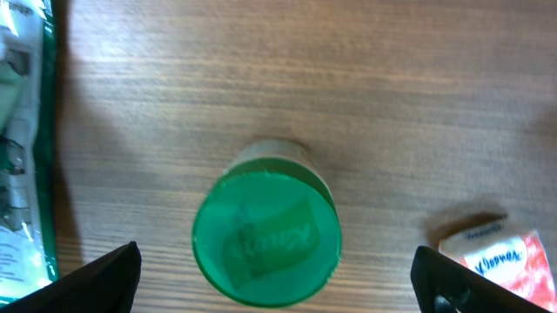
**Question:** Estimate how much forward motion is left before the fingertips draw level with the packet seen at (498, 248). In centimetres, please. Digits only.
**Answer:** 6.9

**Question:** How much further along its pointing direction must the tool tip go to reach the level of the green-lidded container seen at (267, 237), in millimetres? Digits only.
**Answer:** 16

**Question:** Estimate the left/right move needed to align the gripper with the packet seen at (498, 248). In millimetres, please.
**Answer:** right 143

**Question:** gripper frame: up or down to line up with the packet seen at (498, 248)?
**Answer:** down

